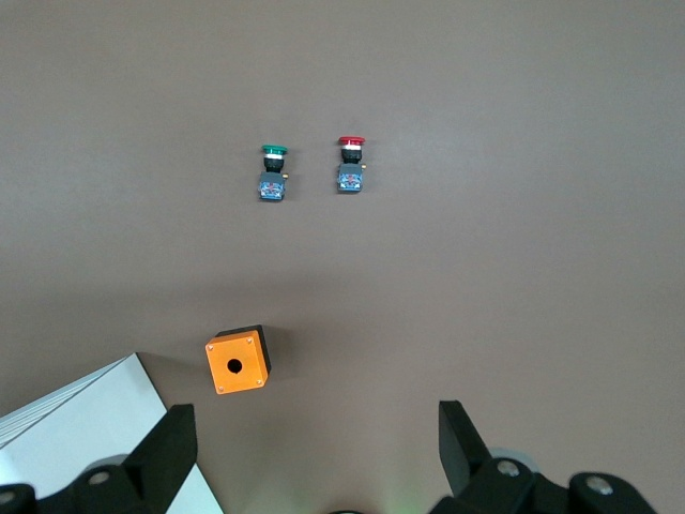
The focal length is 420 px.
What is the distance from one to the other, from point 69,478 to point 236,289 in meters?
0.31

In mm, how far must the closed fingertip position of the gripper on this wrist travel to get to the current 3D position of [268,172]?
492

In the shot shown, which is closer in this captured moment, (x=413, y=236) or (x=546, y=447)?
(x=413, y=236)

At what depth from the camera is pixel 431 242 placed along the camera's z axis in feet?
2.10

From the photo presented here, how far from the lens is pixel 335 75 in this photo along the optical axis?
606 mm

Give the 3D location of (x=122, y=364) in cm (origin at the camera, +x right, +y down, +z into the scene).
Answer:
(-33.6, 16.0, 62.1)

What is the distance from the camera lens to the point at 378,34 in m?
0.60

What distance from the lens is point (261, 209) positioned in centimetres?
63.6

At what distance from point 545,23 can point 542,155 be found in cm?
18.7

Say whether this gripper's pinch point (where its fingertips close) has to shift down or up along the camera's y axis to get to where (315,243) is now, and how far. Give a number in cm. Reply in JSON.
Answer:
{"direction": "up", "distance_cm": 8.3}

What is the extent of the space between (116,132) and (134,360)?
0.35 metres

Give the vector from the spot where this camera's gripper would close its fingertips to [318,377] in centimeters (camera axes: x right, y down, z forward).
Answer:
(-3.2, 13.3, 50.8)

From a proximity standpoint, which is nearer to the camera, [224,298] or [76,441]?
[76,441]

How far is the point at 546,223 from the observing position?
2.072 ft

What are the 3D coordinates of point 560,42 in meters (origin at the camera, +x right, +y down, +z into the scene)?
(0.312, -0.313, 0.594)

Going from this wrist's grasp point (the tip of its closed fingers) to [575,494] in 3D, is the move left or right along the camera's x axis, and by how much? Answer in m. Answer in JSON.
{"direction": "right", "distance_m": 0.065}

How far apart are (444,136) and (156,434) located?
0.58 metres

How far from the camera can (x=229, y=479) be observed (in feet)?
2.30

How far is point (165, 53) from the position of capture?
0.60m

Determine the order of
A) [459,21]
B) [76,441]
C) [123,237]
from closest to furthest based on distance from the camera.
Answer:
[76,441], [459,21], [123,237]

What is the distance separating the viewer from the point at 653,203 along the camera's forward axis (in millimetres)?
625

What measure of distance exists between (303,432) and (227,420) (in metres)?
0.13

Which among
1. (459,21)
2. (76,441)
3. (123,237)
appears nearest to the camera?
(76,441)

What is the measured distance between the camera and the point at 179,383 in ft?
2.22

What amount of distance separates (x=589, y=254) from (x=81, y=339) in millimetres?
819

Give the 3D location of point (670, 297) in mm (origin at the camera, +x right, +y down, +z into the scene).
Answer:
(512, 61, 645)

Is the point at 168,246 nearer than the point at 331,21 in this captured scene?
No
